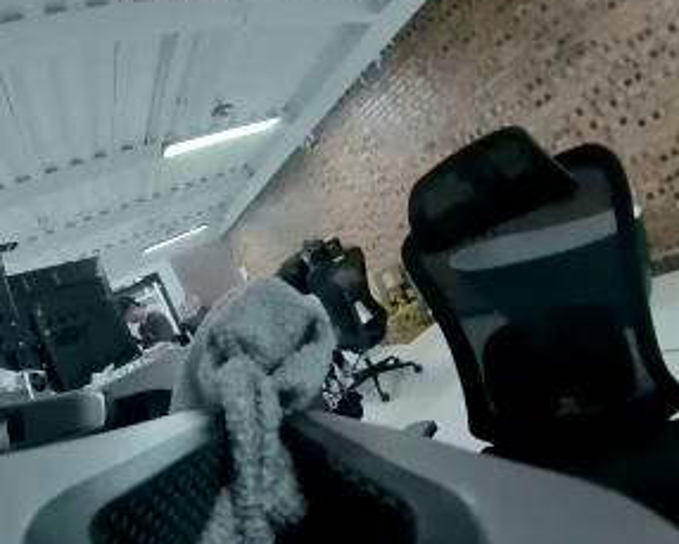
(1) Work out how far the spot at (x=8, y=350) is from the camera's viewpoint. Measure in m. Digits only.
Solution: 1.01
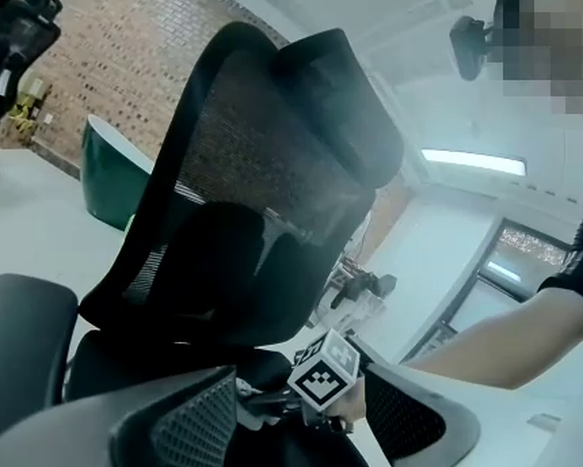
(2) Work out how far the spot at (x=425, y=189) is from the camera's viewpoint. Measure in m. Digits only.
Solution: 3.04
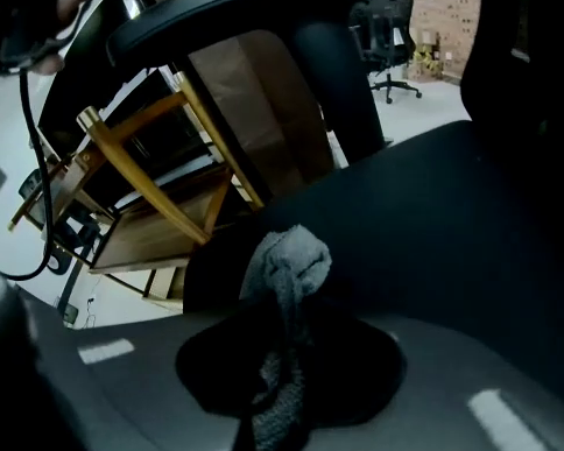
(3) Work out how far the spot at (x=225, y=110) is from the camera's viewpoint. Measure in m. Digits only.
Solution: 0.37
